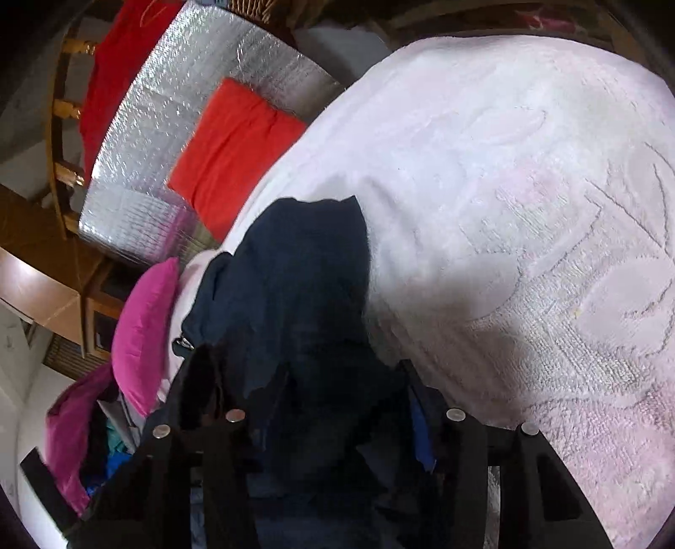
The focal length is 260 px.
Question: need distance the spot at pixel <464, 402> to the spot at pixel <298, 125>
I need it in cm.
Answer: 64.8

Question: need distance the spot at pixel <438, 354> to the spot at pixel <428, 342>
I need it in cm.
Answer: 0.8

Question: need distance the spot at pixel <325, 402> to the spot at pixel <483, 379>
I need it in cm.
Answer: 6.4

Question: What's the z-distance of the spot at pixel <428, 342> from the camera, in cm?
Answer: 11.1

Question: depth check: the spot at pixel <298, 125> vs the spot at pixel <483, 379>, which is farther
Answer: spot at pixel <298, 125>

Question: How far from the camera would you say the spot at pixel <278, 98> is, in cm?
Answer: 59.7

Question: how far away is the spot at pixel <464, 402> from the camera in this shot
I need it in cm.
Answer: 8.8

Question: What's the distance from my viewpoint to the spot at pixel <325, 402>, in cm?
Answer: 10.1

